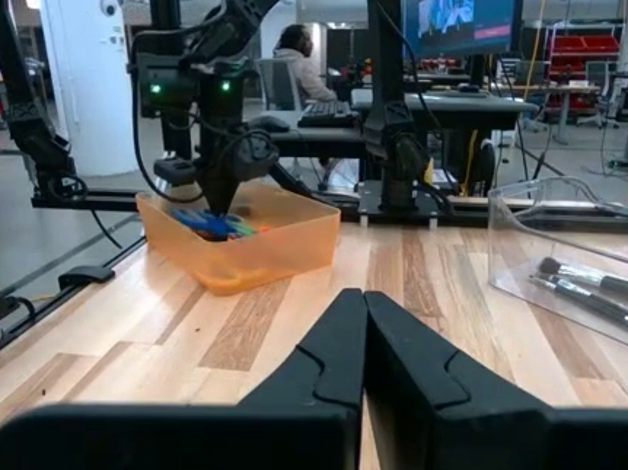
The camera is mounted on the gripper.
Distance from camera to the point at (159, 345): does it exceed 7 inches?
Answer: Yep.
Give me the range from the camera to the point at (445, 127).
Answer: 1205 millimeters or so.
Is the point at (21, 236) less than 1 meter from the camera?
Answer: Nope.
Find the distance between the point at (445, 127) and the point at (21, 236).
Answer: Best guess: 2819 millimeters.
